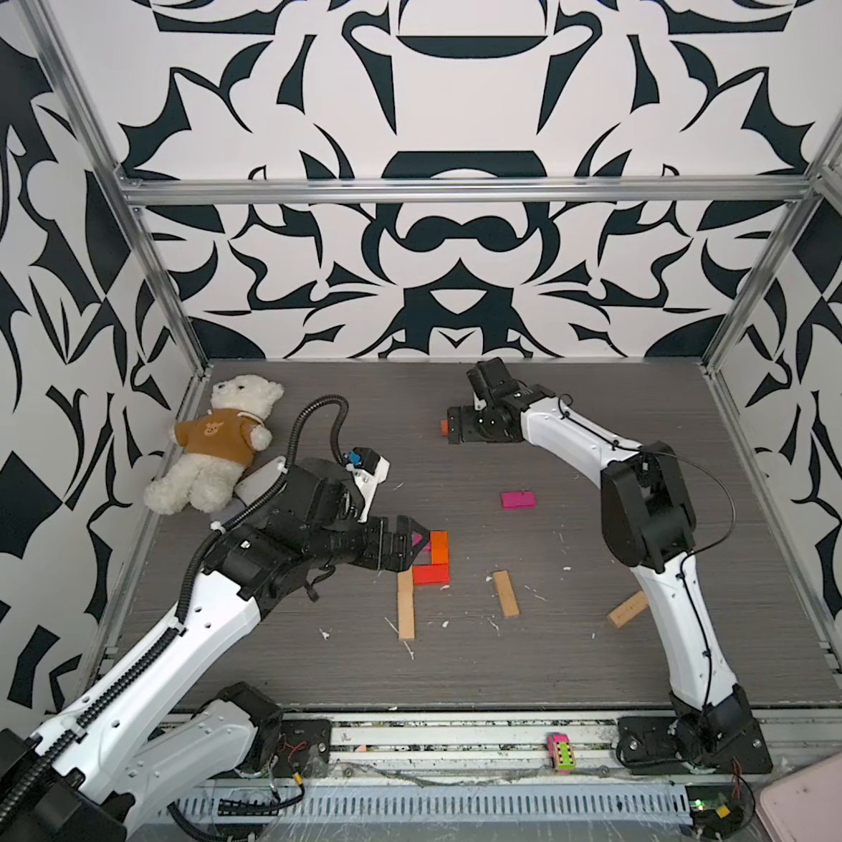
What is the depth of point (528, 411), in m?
0.77
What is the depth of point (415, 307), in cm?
116.1
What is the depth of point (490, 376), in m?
0.85
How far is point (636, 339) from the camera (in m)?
1.24
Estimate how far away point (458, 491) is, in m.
1.02
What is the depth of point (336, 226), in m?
1.02
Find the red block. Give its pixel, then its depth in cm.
(436, 574), 91.3 cm
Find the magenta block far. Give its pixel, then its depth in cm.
(510, 499), 100.0 cm
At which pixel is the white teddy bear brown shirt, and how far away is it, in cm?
(218, 445), 99.6 cm
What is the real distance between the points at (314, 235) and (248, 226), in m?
0.12
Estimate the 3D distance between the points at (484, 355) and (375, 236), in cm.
38.7
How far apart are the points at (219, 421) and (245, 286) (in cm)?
29.8
